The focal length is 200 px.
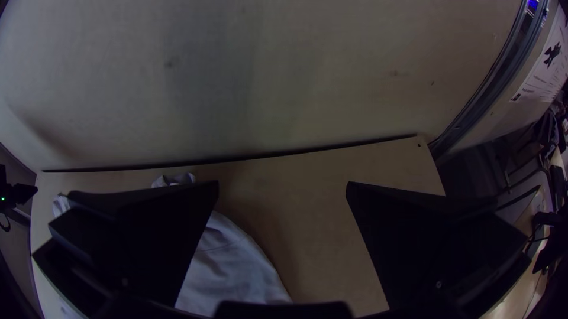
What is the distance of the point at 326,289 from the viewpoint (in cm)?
21.1

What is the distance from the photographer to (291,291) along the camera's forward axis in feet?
0.693

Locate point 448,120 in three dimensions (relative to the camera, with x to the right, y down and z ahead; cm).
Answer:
(35.1, -3.1, 32.7)

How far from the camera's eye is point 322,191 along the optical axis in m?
0.288

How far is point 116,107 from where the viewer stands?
8.25 inches

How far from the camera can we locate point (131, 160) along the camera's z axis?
32.0 cm

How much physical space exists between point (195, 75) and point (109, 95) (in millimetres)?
134

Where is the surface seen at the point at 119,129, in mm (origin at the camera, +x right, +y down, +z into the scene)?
(-260, -8, 246)

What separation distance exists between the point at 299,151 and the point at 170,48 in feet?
0.828

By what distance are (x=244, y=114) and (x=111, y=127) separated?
226 mm

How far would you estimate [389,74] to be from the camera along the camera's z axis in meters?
0.219

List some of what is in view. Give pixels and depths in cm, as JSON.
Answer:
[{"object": "t-shirt", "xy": [231, 266], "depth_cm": 22.9}]

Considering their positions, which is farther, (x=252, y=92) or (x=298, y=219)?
(x=298, y=219)

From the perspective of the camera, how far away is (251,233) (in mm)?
258

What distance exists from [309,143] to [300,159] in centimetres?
3.0

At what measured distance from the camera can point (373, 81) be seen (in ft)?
0.747

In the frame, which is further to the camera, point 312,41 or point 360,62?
point 360,62

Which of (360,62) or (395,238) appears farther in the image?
(360,62)
